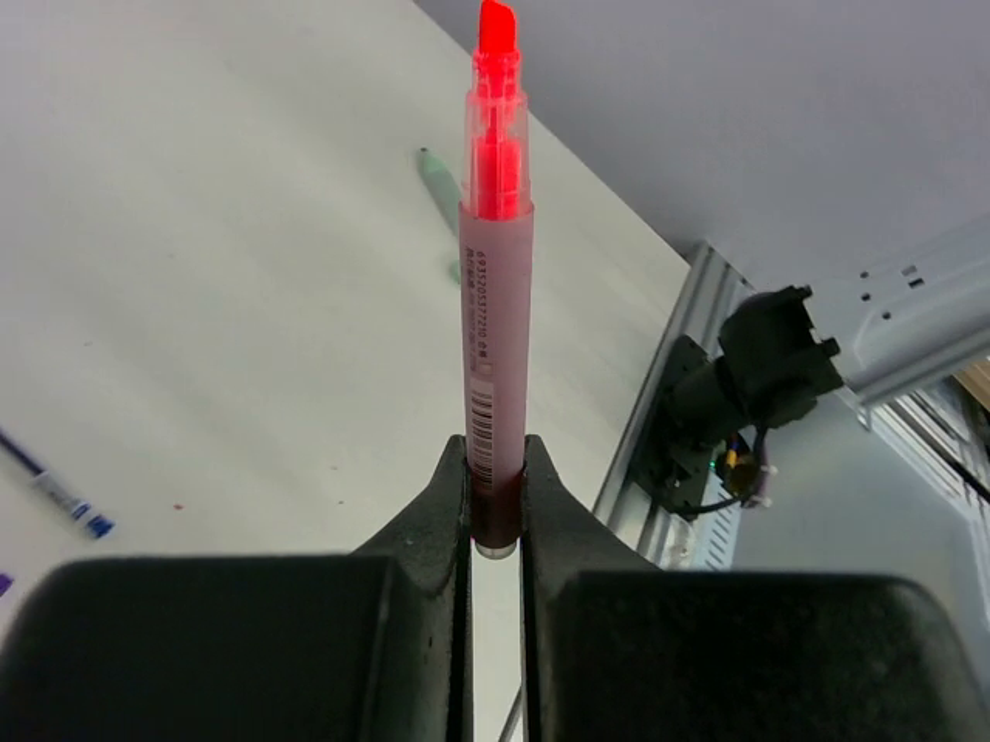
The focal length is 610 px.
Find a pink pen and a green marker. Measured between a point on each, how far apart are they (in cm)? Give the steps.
Pink pen: pixel (497, 209), depth ≈ 8.3 cm
Green marker: pixel (441, 184), depth ≈ 51.3 cm
Difference in the image plane ≈ 14.7 cm
Depth difference = 51.3 - 8.3 = 43.0 cm
Straight-line distance = √(difference in the image plane² + depth difference²) = √(14.7² + 43.0²) = 45.4 cm
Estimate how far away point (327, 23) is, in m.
0.550
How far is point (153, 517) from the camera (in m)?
0.284
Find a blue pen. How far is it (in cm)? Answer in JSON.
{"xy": [78, 509], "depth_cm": 26.4}
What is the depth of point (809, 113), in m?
0.633
